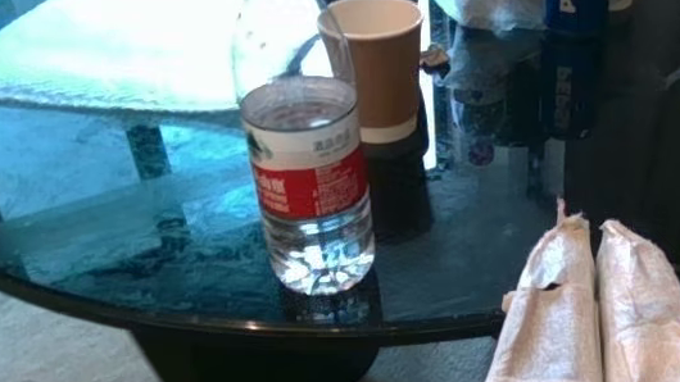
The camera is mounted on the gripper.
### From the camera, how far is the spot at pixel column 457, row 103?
Around 72.3cm.

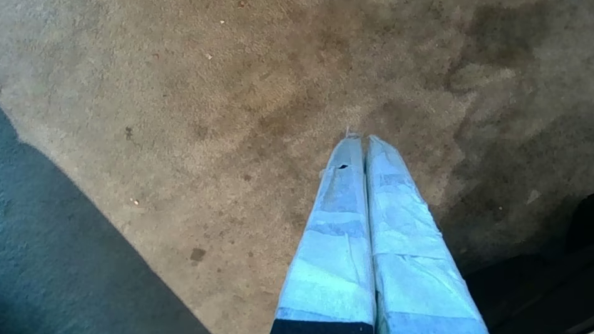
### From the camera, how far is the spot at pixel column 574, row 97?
Around 45.6cm.

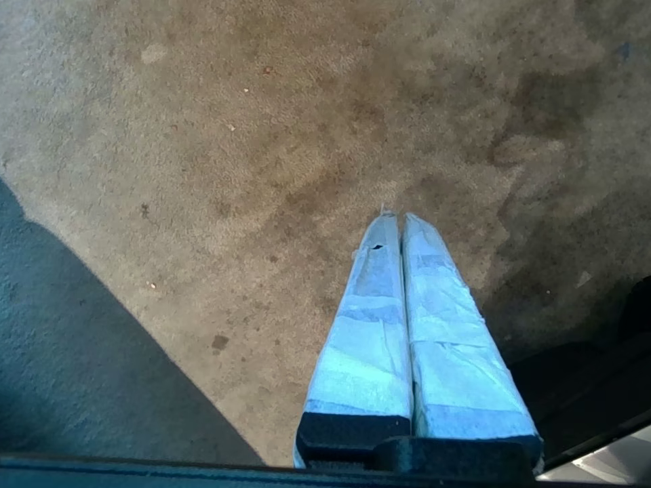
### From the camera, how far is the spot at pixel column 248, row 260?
Around 52.8cm.

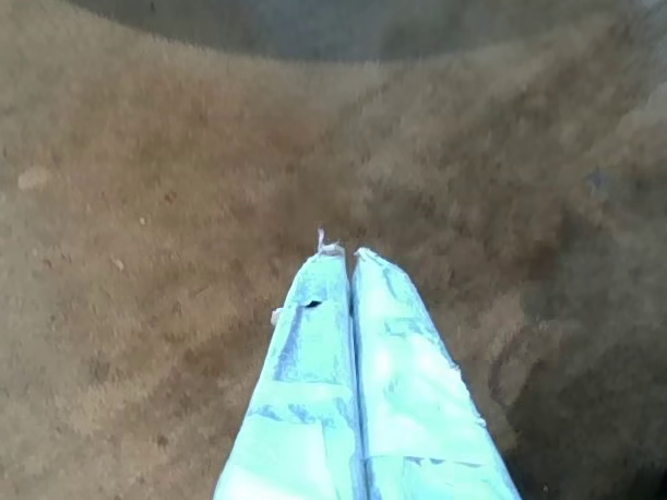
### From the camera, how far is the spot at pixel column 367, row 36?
Around 62.8cm.

